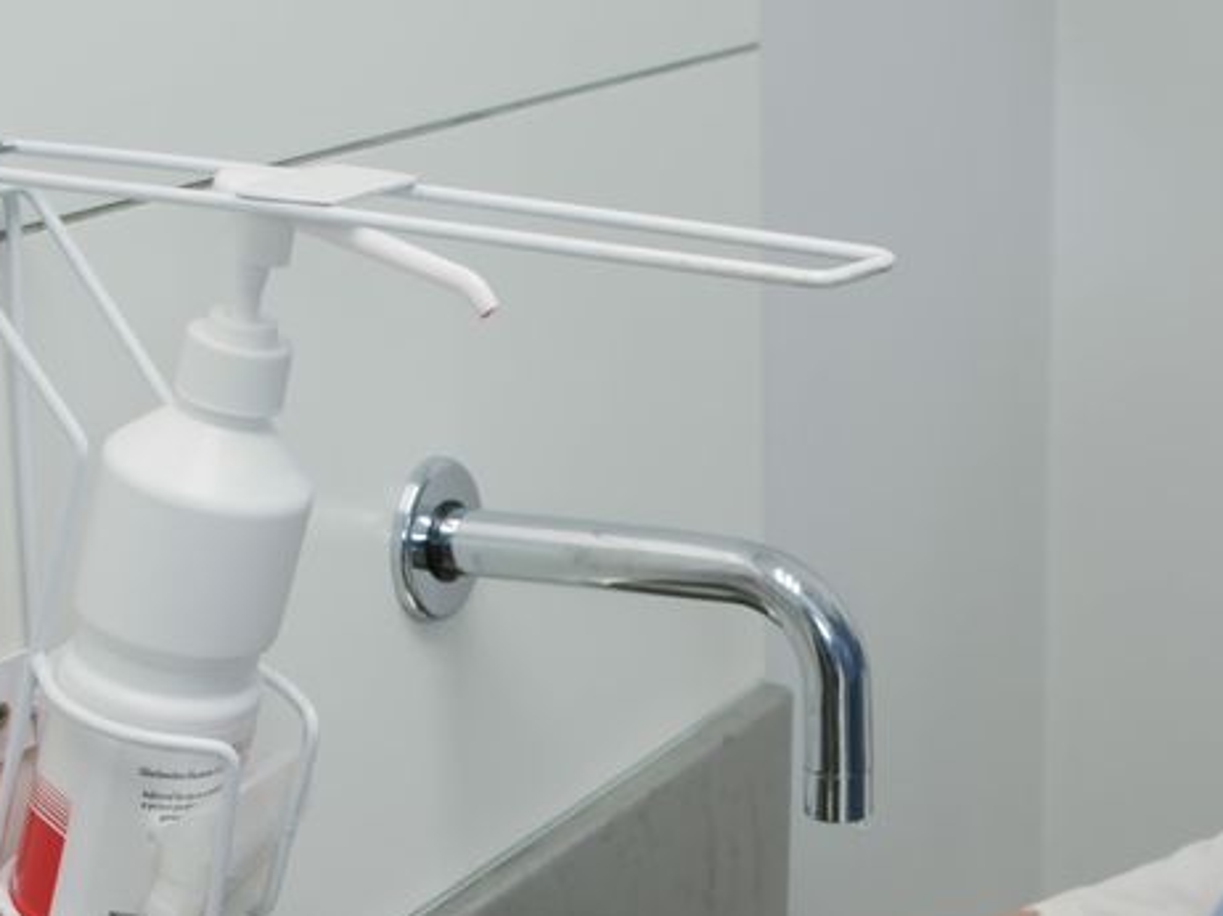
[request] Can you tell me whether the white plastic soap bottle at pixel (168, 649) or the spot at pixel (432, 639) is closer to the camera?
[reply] the white plastic soap bottle at pixel (168, 649)
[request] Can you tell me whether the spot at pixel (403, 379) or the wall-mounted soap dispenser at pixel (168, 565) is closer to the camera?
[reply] the wall-mounted soap dispenser at pixel (168, 565)
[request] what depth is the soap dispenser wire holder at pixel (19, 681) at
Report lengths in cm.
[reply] about 136 cm
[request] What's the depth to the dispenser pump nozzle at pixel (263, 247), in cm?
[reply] about 128 cm
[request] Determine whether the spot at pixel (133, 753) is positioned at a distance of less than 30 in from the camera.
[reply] no
